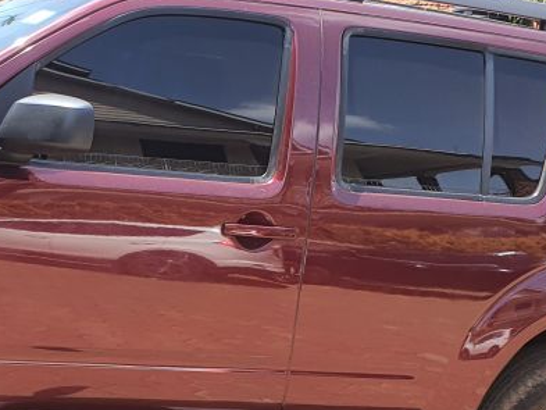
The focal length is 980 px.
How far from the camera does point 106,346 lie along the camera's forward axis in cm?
308

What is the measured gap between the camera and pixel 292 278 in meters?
3.26

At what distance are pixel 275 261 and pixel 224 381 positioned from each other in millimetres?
440

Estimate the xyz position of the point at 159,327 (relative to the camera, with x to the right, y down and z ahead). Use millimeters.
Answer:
(-364, 392, 3121)

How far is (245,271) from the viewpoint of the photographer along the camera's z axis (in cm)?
318

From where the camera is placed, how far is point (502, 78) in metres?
3.71

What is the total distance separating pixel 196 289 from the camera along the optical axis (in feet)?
10.3

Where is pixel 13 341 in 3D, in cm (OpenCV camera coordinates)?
(-80, 42, 296)

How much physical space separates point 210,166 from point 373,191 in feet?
1.91

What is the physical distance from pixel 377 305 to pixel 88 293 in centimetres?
101

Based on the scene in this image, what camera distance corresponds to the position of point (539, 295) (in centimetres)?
363

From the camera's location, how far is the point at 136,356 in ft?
10.3

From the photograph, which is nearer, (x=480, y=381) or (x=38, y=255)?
(x=38, y=255)

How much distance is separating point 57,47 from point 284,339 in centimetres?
120

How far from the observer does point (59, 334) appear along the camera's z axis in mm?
3005

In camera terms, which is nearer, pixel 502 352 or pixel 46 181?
pixel 46 181

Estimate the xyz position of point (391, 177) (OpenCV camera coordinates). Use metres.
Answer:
(0.40, -0.09, 3.45)

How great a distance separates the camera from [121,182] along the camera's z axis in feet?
9.97

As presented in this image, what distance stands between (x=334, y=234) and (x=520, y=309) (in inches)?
31.1

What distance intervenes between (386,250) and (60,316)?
113 centimetres

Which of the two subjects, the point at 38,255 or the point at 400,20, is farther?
the point at 400,20
